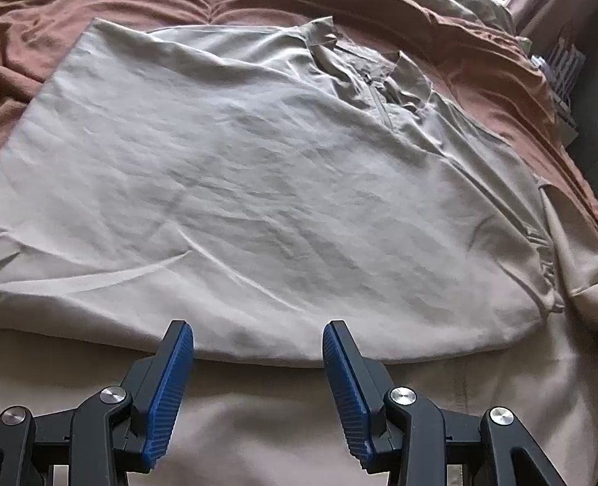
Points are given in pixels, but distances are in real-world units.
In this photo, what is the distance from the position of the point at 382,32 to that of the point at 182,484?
614 millimetres

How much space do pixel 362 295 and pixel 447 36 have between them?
0.574 m

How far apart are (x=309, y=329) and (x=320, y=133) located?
158 millimetres

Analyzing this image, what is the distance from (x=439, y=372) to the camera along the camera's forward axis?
0.619ft

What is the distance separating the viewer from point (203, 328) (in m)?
0.149

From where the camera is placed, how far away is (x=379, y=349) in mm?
181

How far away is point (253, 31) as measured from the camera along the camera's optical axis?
0.325 metres

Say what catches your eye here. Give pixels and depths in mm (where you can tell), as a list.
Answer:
- beige garment (241, 197): 205 mm
- sleeve (584, 253)

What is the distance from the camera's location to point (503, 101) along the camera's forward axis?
1.788 ft

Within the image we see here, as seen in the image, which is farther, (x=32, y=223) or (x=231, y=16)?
(x=231, y=16)

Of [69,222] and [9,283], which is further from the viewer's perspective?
[69,222]

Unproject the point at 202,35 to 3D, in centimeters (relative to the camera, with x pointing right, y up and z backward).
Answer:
(-9.2, 21.2, -29.7)

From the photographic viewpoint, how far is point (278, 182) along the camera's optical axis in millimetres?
221

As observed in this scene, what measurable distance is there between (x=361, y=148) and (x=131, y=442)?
267mm

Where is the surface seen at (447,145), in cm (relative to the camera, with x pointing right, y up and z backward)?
(16.7, 10.5, -34.9)

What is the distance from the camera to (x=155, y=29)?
0.935 ft

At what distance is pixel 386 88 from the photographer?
1.202 ft

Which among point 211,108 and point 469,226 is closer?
point 211,108
